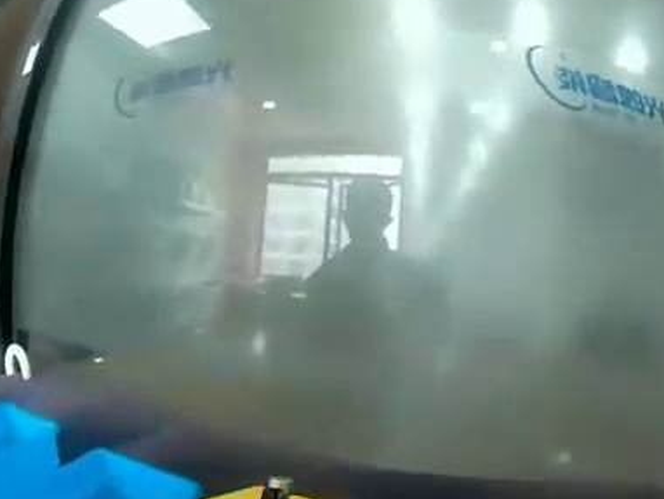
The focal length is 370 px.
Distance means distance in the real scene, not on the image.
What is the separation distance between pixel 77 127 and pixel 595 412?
0.953 meters

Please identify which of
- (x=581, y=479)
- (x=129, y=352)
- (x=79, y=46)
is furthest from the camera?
(x=79, y=46)

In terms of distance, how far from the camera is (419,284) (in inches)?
16.42

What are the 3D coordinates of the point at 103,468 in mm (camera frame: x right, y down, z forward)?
(-206, 192, 241)

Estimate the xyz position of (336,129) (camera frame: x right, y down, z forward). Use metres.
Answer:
(0.008, -0.152, 0.448)

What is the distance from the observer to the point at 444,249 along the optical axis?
1.357 feet

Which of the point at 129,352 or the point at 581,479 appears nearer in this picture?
the point at 581,479

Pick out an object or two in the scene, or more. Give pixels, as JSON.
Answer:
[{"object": "thin screw", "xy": [277, 491]}]

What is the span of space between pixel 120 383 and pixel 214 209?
0.328m

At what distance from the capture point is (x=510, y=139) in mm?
404

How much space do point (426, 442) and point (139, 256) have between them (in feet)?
1.575

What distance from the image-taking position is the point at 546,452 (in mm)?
364

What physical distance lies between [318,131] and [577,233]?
0.343m

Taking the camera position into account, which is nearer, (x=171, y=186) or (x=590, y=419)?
(x=590, y=419)

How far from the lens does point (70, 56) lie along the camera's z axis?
0.584 meters

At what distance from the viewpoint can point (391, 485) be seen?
0.352m

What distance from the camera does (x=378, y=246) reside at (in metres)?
0.430

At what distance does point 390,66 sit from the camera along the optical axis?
0.439 meters
